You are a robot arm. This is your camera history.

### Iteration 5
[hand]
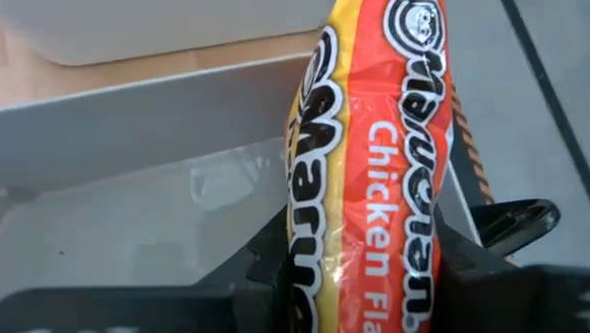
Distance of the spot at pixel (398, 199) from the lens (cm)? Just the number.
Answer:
6.4
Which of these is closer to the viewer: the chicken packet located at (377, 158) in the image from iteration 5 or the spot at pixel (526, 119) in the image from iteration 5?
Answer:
chicken packet located at (377, 158) in the image from iteration 5
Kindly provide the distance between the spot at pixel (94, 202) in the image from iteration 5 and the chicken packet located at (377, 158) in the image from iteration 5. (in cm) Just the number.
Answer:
15.7

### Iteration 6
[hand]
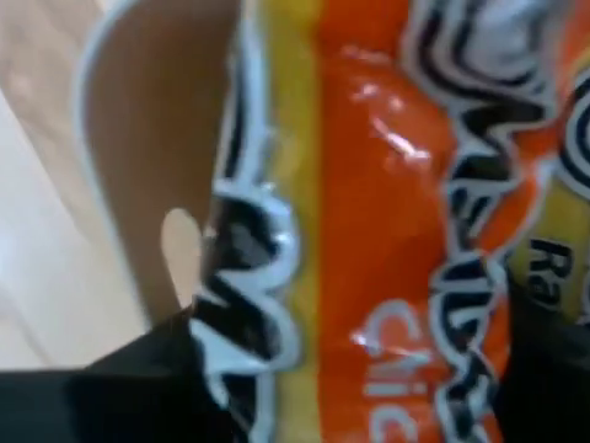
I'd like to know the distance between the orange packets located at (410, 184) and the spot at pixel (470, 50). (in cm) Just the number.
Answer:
2.1
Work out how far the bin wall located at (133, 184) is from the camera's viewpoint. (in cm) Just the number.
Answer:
15.2
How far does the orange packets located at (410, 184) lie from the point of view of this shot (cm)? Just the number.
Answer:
5.4
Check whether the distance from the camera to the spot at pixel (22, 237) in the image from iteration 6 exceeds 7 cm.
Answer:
Yes
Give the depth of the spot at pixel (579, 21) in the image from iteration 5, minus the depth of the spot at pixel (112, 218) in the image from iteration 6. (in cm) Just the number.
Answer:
90.6
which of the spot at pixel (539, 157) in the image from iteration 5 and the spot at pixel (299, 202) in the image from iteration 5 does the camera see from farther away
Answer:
spot at pixel (539, 157) in the image from iteration 5
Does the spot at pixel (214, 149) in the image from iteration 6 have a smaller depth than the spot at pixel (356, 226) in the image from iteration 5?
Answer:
No
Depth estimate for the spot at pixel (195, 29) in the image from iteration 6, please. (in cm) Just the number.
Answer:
13.4
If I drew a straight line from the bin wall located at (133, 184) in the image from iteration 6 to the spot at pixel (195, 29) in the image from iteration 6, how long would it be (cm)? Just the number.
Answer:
6.0
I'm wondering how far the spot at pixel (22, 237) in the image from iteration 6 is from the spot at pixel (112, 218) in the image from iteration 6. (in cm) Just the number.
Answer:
3.8
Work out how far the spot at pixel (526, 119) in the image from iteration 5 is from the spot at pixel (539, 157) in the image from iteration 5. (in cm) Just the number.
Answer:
11.6
